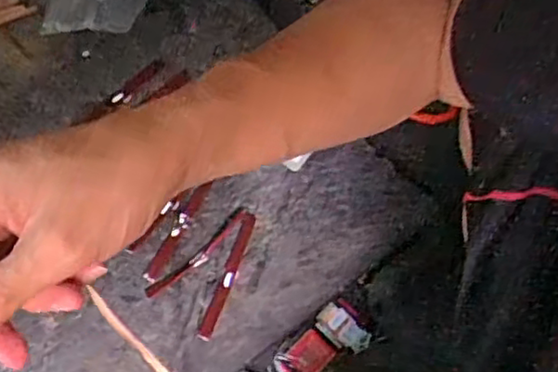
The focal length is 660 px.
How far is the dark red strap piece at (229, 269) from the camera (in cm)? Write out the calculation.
Endpoints: (250, 213), (203, 339)
Actual size ≈ 15.1 cm
Size in the image = sqrt((250 - 203)^2 + (339 - 213)^2) = 134 px
Distance from the camera = focal length * actual size / size in the image = 660 * 15.1 / 134 = 74.4 cm
